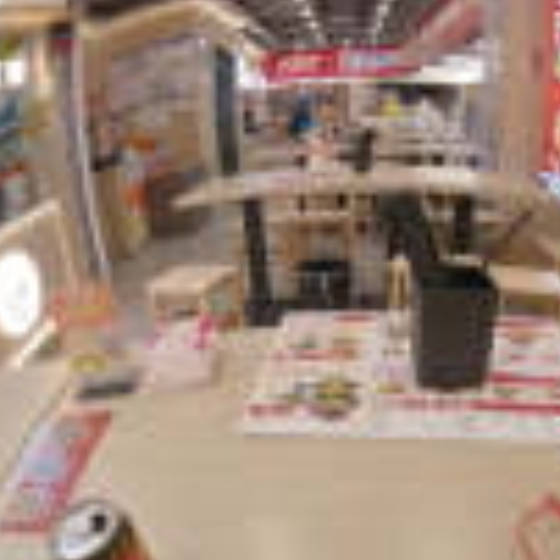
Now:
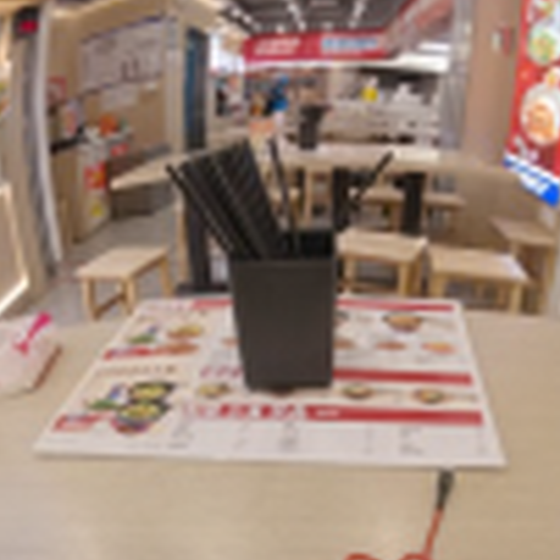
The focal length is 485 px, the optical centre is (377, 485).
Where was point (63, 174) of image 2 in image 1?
[105, 192]
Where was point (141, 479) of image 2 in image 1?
[356, 453]
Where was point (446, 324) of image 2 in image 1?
[550, 339]
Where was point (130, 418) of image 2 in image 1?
[325, 408]
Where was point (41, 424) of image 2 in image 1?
[235, 411]
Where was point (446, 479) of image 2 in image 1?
out of view
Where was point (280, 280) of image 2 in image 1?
[456, 304]
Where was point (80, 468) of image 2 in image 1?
[294, 446]
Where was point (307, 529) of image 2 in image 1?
[500, 485]
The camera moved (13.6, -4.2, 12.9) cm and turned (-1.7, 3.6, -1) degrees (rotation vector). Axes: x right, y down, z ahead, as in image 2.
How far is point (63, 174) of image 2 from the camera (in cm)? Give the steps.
In image 1: (105, 192)
Lens distortion: too large to triangulate
Depth by eye ≈ 270.7 cm
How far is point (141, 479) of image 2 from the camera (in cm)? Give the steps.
In image 1: (356, 453)
Lens distortion: too large to triangulate
Depth by eye ≈ 35.3 cm
